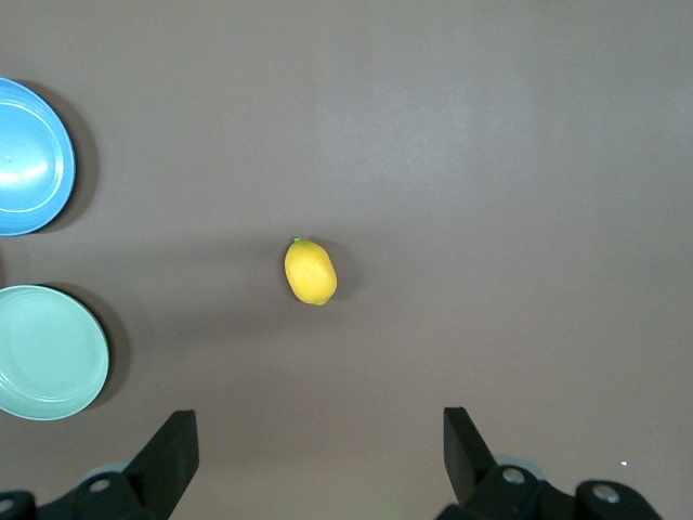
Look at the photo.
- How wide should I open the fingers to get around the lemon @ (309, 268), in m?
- 0.058 m
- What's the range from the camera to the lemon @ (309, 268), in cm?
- 52.2 cm
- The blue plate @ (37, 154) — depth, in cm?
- 54.2 cm
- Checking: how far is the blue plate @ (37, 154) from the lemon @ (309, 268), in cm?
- 38.7 cm
